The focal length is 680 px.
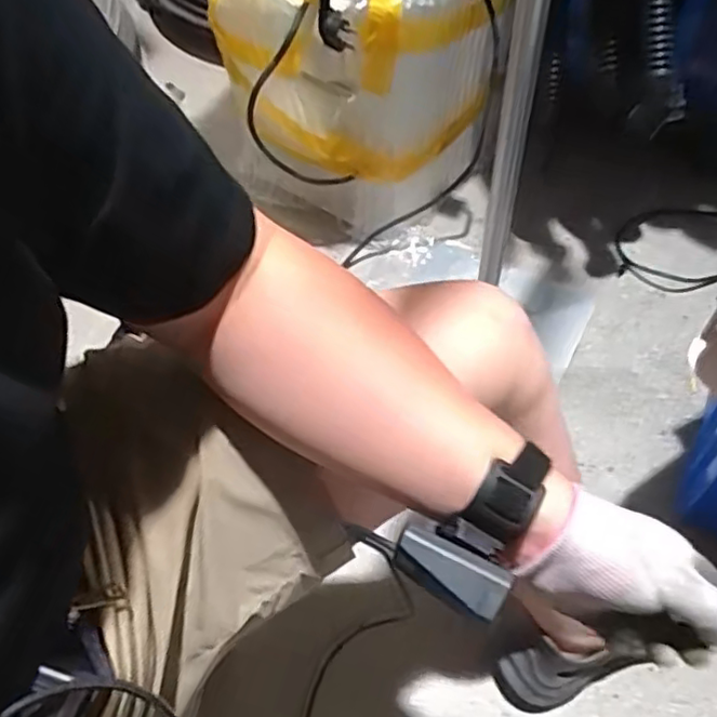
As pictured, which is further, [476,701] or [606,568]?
[476,701]

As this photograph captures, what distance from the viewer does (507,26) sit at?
3.159 ft

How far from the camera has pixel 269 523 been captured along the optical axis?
46.0cm

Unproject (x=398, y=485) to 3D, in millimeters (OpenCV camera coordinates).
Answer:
(23, 73, 388)

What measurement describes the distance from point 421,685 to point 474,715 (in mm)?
71

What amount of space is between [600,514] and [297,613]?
22.33 inches

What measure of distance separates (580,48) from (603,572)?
0.965 meters

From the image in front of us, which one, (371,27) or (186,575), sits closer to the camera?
(186,575)

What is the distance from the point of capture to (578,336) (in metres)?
1.066

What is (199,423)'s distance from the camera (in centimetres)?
45.6

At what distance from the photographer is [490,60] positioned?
1.041 meters

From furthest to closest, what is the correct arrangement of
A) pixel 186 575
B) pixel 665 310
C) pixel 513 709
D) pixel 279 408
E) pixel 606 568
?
pixel 665 310 > pixel 513 709 > pixel 186 575 > pixel 279 408 > pixel 606 568

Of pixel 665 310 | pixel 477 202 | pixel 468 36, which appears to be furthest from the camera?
pixel 477 202

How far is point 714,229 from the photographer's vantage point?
1212 millimetres

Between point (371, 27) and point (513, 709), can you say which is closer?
point (513, 709)

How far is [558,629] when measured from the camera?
688 mm

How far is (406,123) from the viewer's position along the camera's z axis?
1.183 metres

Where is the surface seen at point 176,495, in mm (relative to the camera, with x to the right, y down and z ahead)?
(-111, 85, 425)

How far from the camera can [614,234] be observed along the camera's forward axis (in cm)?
125.5

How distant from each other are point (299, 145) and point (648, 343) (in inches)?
25.01

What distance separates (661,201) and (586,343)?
0.371 m

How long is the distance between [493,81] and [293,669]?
2.952 feet

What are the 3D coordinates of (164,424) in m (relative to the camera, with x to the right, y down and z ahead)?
(-0.125, 0.044, 0.454)
